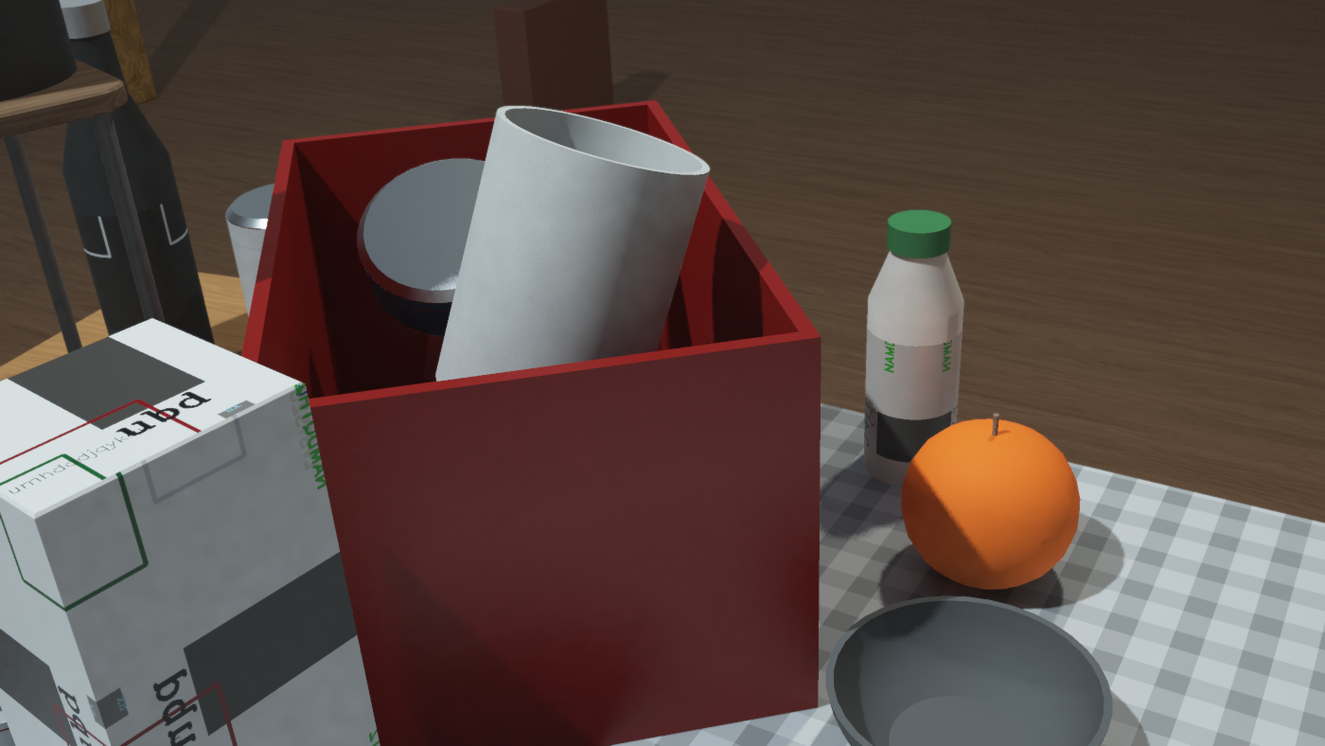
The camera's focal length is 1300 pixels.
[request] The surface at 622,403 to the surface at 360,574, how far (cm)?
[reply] Straight line: 11.1 centimetres.
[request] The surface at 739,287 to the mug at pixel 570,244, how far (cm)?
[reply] I get 10.1 centimetres.
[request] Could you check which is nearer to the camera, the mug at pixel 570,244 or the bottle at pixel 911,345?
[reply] The mug is nearer.
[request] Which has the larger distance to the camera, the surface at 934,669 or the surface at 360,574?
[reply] It would be the surface at 934,669.
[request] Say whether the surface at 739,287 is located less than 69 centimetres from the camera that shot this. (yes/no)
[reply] yes
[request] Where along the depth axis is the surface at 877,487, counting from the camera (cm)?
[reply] Depth: 67.2 centimetres.
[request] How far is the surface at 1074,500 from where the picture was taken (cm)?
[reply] Close to 56.9 centimetres.
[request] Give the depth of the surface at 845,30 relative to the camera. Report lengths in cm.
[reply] I'd say 410.1 centimetres.
